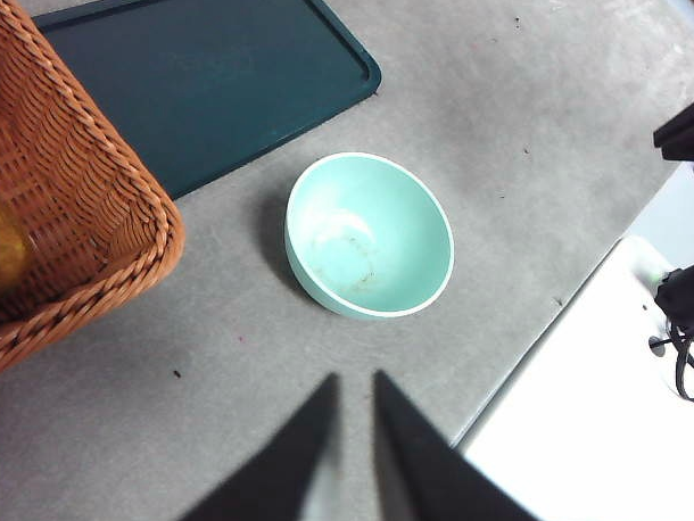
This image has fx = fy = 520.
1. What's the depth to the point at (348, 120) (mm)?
Looks like 448 millimetres.
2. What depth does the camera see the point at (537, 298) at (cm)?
The point at (537, 298) sits about 44.2 centimetres away.
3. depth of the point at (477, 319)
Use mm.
411 millimetres.
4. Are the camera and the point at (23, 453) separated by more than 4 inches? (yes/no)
Yes
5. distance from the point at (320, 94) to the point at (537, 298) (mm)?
Somewhere around 255 millimetres.
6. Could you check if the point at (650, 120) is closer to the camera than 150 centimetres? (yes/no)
Yes
